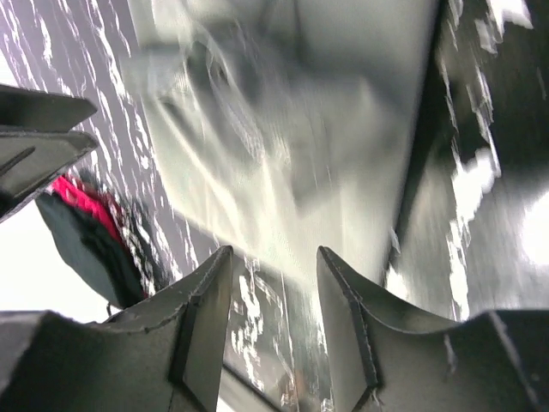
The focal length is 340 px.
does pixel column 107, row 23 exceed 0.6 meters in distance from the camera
no
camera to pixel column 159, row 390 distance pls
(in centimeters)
6.2 centimeters
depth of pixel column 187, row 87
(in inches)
10.1 inches
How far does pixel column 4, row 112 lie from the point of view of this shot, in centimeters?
25.6 centimeters
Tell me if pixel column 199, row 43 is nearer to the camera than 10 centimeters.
no
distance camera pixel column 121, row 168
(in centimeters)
42.7 centimeters
